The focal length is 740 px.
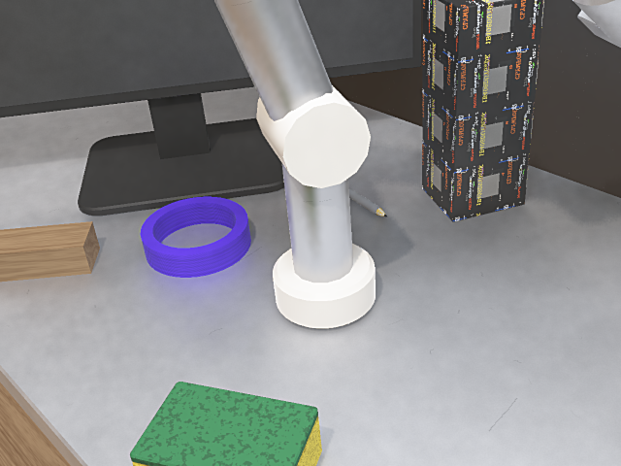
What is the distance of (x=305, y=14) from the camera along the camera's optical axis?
0.749m

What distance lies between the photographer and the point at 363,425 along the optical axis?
49.6 cm

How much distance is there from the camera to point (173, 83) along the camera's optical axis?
2.525 ft

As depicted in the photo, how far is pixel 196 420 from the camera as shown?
1.503 feet

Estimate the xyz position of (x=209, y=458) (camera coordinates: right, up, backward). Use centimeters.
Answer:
(-5.9, -13.1, -43.3)

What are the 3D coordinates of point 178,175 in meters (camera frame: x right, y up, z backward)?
(-0.141, 0.061, -0.791)

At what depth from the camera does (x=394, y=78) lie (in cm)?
114.6

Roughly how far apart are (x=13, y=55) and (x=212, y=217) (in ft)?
0.824

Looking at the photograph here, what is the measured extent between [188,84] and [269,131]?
28.5cm

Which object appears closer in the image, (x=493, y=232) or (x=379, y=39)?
(x=493, y=232)

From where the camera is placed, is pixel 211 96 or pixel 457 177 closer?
pixel 457 177

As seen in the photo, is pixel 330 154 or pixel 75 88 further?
pixel 75 88

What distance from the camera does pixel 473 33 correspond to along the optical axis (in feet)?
1.953

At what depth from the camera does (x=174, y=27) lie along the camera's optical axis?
2.423ft

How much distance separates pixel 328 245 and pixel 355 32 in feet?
1.002

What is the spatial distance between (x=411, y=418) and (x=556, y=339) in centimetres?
13.6

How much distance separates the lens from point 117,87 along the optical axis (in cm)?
76.4
